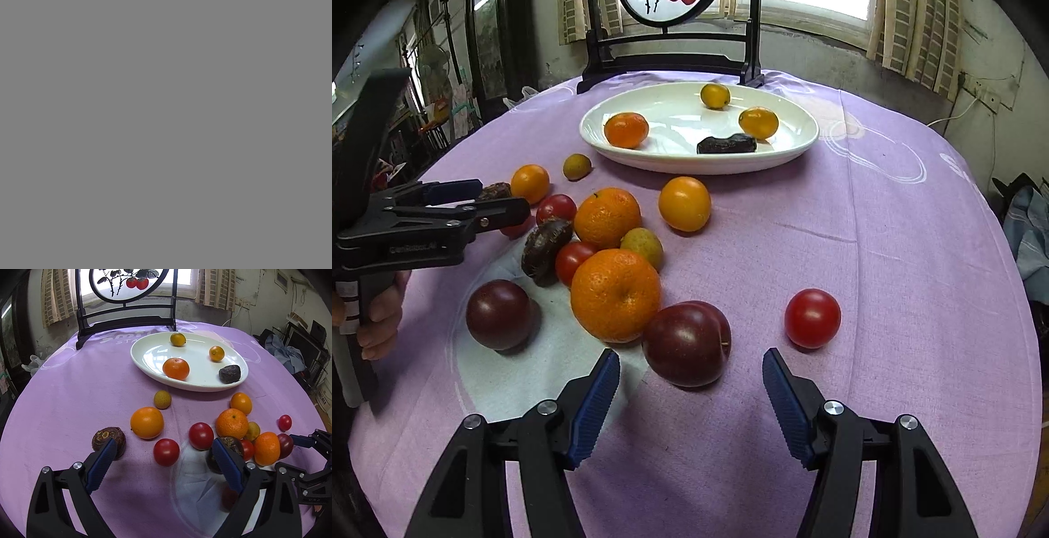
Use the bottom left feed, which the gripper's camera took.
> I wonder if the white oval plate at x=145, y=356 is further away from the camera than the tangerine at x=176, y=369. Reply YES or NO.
YES
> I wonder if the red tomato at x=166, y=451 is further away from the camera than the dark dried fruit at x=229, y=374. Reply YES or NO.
NO
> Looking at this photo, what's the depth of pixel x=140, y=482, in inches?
4.6 inches
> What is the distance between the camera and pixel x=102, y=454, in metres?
0.084 metres
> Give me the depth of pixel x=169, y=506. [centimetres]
10.1 centimetres
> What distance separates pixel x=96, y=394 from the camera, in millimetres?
196 millimetres
